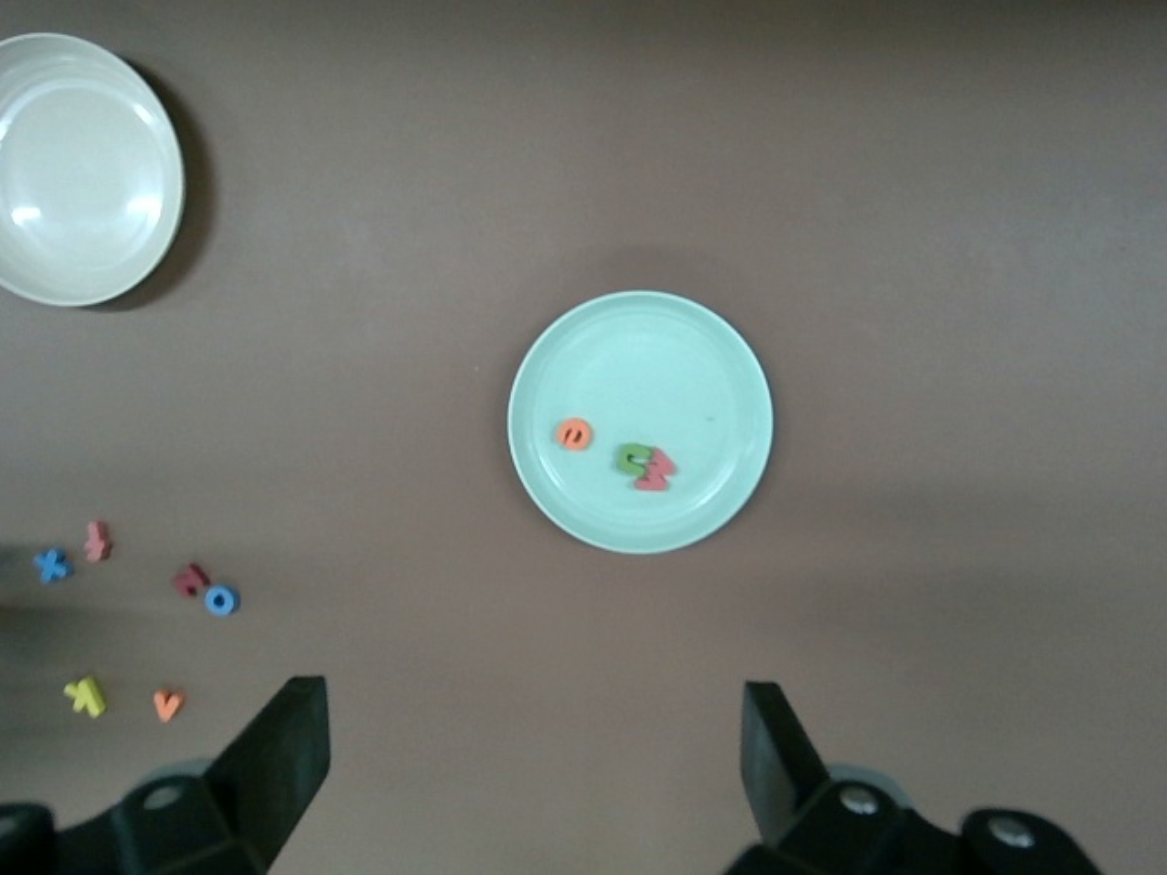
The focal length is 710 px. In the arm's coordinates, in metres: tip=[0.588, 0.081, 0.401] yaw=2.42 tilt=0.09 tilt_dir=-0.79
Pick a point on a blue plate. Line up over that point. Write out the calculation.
Blue plate: pixel (646, 365)
Going straight down, the gripper lands at: (614, 460)
Gap right in the image: about 0.026 m
Gap up in the image: about 0.073 m
Image right, in the arm's axes = (cos(yaw), sin(yaw)) = (cos(2.42), sin(2.42)) = (-0.751, 0.661)
Image up, in the arm's axes = (-sin(yaw), cos(yaw)) = (-0.661, -0.751)
Move = gap right * image right + gap up * image up = 0.026 * (-0.751, 0.661) + 0.073 * (-0.661, -0.751) = (-0.068, -0.038) m
Goal = tip + move = (0.588, 0.081) + (-0.068, -0.038) = (0.520, 0.043) m
Distance to move = sqrt((-0.068)^2 + (-0.038)^2) = 0.078 m
Lined up before the move (within 0.02 m)? 0.078 >= 0.02, so no
